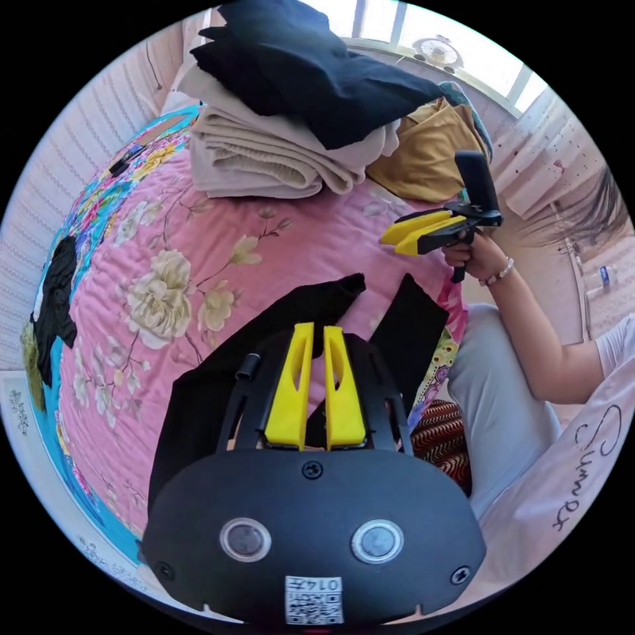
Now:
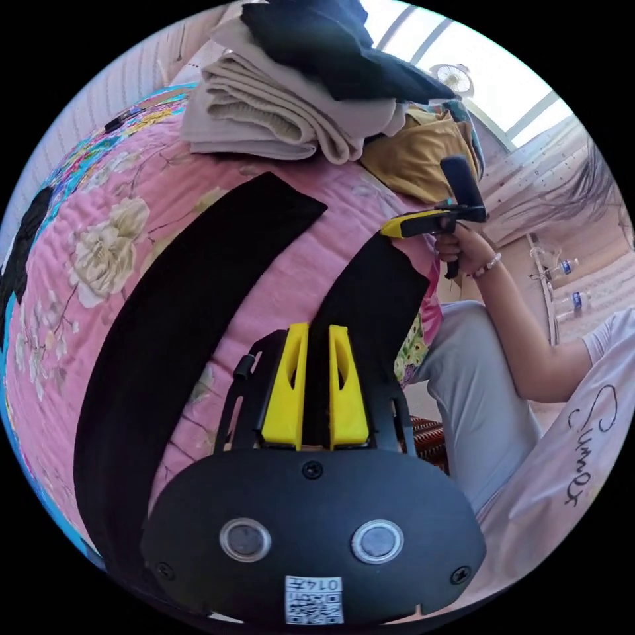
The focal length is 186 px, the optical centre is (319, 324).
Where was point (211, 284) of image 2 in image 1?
[260, 325]
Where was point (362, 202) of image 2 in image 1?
[374, 222]
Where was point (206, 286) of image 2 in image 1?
[257, 327]
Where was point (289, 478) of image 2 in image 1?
on the gripper
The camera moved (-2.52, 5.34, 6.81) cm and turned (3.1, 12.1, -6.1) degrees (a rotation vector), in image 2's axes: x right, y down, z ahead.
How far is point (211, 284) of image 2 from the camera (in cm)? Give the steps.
Same point in image 1: (260, 325)
Lens distortion: too large to triangulate
Estimated depth ≈ 21.0 cm
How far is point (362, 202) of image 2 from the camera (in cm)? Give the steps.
Same point in image 1: (374, 222)
Lens distortion: too large to triangulate
Estimated depth ≈ 32.2 cm
